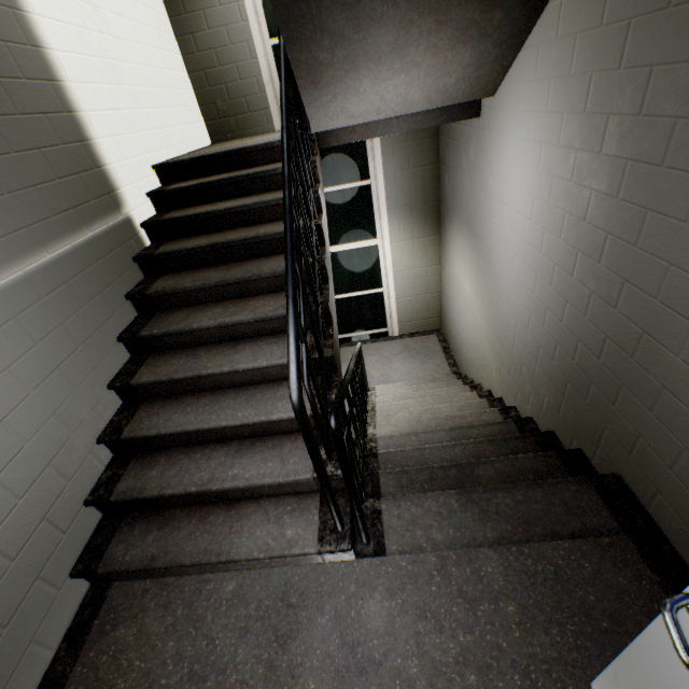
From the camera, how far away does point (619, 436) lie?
1875 mm

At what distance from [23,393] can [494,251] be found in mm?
3567

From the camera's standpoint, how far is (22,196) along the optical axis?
6.11ft

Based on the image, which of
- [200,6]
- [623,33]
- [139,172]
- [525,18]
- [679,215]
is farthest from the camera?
[200,6]

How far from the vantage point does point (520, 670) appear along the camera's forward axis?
4.50 ft

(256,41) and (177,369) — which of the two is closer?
(177,369)

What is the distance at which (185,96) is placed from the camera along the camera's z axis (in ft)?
13.2

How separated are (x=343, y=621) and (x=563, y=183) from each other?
263 centimetres

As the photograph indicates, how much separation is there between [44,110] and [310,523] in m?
2.88

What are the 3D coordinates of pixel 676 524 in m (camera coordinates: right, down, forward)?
(1.52, 0.82, 1.57)

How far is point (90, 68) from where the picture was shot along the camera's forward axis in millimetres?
2533

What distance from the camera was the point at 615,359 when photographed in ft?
5.97

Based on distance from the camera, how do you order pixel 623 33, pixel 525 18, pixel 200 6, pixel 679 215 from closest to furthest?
1. pixel 679 215
2. pixel 623 33
3. pixel 525 18
4. pixel 200 6

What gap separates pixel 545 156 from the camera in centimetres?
219

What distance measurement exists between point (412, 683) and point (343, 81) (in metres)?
3.30

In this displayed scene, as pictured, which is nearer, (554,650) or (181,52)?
(554,650)

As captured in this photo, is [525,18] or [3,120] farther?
[525,18]

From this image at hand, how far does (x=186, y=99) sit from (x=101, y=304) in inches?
124

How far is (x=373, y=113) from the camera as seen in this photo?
9.07 feet

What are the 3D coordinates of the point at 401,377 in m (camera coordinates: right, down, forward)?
(0.90, 0.52, 5.46)

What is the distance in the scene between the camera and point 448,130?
414 cm

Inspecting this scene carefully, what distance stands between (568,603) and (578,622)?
0.07m

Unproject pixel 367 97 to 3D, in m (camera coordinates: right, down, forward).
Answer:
(0.17, -1.83, 2.54)
